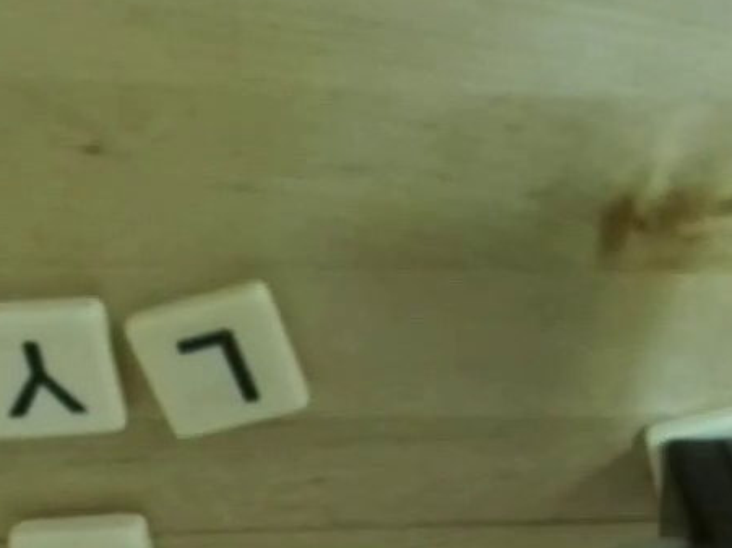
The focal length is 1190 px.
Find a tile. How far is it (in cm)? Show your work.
Location: (210, 342)
Edges: (148, 380), (291, 343)
Apparent size = sqrt((291 - 148)**2 + (380 - 343)**2) = 148 px
Real size ~ 1.9 cm
Distance = focal length * real size / apparent size = 1190 * 1.9 / 148 = 15.3 cm
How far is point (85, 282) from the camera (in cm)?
15.2
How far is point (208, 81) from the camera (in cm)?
13.9
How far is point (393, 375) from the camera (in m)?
0.16
